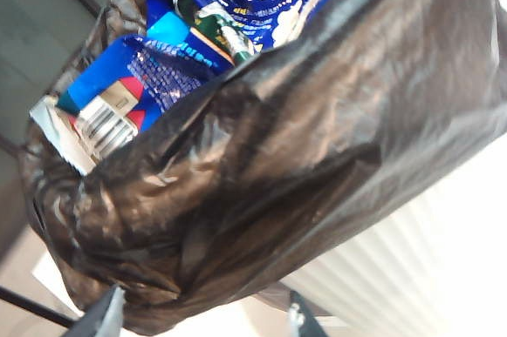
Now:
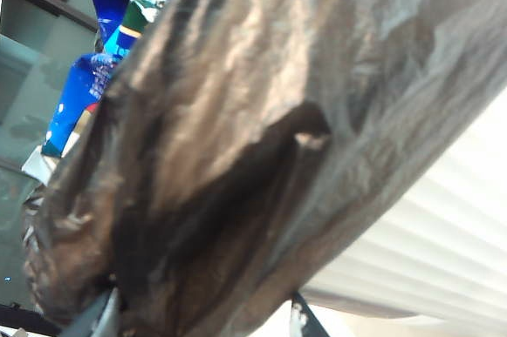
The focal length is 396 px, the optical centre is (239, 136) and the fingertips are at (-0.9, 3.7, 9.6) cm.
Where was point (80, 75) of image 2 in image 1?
[123, 51]
